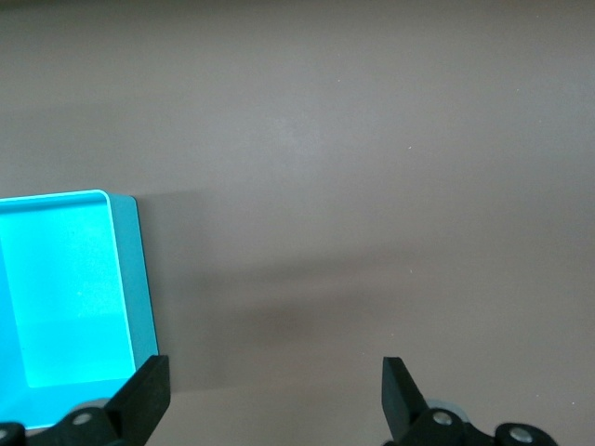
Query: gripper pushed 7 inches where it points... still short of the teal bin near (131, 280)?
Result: yep
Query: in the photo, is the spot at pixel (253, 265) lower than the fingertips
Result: Nope.
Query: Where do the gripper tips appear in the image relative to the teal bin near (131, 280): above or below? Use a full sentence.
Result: The gripper tips appear below the teal bin near (131, 280) in the image.
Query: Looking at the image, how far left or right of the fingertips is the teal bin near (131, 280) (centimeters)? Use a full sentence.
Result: The left-right offset of the teal bin near (131, 280) with respect to the end effector is 21.7 centimeters to the left.
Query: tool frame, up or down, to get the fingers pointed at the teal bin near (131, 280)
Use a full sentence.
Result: In the end effector's frame, pointing straight at the teal bin near (131, 280) requires the gripper to move down.
